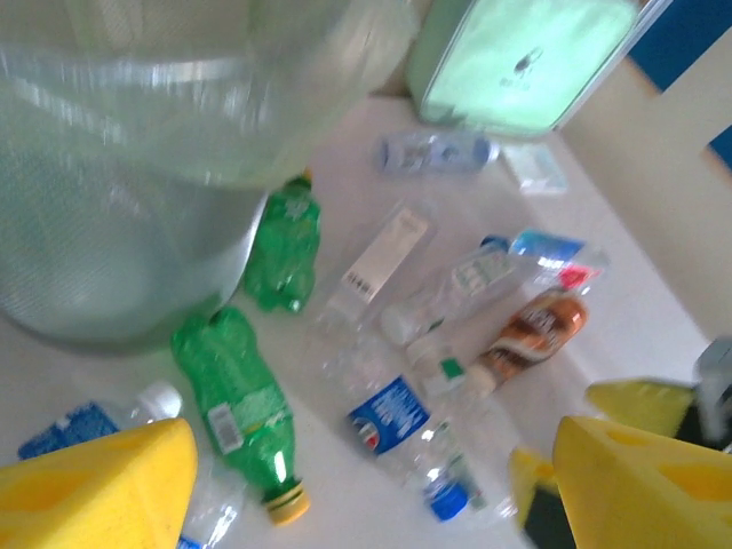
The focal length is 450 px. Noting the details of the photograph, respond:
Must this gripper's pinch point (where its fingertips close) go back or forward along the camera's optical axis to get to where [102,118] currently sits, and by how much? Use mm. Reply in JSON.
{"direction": "forward", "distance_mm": 54}

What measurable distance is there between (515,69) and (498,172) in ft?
0.459

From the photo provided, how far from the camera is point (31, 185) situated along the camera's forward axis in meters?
0.178

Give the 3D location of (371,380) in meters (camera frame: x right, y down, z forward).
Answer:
(0.004, 0.097, 0.410)

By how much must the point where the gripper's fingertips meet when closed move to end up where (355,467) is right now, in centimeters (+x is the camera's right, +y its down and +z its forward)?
(-1.1, 12.6, 28.0)

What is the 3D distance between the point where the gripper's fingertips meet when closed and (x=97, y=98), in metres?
0.134

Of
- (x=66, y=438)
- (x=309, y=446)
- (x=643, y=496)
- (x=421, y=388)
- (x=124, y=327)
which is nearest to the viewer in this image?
(x=643, y=496)

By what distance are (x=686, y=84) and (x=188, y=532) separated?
84.3 centimetres

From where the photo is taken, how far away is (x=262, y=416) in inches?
12.39

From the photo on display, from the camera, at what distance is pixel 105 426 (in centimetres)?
27.6

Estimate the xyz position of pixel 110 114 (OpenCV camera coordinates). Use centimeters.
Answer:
(-8.4, -5.2, 14.7)

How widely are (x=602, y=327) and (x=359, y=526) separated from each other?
0.390 metres

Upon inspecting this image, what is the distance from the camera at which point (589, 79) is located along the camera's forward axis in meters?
0.653

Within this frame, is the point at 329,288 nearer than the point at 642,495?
No

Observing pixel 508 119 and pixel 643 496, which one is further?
pixel 508 119

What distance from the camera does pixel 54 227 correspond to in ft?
0.668

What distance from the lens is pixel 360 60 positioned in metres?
0.197

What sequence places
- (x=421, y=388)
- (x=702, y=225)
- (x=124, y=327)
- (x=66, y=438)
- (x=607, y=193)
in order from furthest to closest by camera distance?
(x=607, y=193), (x=702, y=225), (x=421, y=388), (x=124, y=327), (x=66, y=438)

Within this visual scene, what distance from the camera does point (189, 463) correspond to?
92 millimetres

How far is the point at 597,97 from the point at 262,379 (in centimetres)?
78.7

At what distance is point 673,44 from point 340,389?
72.7 centimetres

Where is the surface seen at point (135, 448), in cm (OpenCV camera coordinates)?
(-4.0, 3.0, 7.7)

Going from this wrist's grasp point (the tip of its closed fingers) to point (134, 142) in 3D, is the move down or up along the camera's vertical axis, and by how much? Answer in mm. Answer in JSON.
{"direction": "up", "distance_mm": 82}

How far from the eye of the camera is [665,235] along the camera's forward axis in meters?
0.725

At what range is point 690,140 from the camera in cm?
67.7

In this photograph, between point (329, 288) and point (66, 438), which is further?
point (329, 288)

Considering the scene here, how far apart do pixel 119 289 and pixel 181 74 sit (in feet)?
0.547
